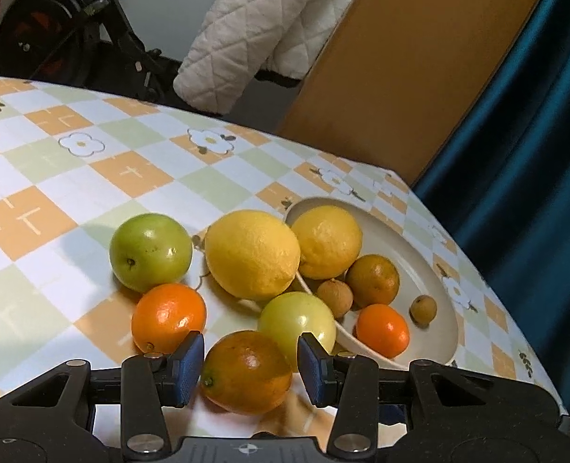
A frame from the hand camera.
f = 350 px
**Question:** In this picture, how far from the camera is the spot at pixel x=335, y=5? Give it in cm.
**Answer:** 69.9

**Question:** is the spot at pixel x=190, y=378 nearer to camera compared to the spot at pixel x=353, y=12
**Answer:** Yes.

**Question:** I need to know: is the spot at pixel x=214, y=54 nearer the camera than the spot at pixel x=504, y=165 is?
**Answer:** No.

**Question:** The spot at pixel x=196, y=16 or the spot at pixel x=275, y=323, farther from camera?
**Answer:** spot at pixel x=196, y=16

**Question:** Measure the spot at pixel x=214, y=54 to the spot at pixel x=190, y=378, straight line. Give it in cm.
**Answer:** 74.0

